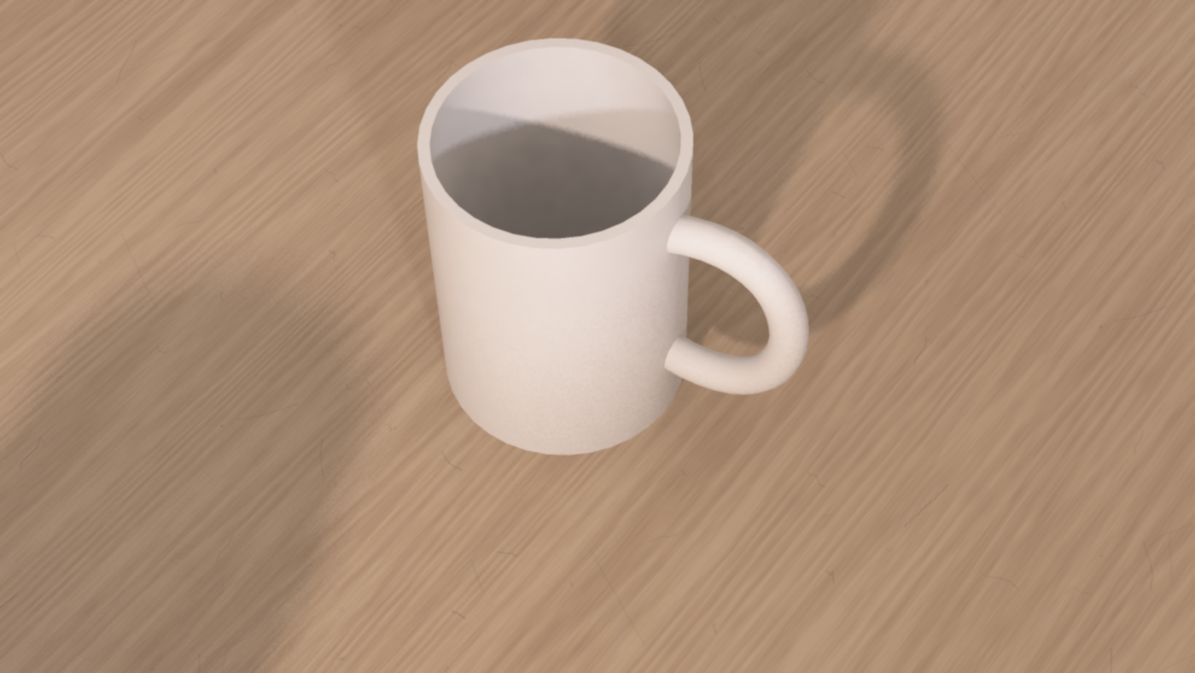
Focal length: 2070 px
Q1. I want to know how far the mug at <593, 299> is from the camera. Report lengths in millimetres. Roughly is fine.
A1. 505

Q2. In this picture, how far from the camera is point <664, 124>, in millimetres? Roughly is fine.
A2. 523

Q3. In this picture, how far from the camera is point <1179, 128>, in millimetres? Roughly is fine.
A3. 624

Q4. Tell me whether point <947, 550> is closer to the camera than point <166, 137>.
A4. yes

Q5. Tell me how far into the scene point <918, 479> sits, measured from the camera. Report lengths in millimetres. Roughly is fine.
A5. 555

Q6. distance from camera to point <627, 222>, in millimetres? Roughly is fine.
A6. 491

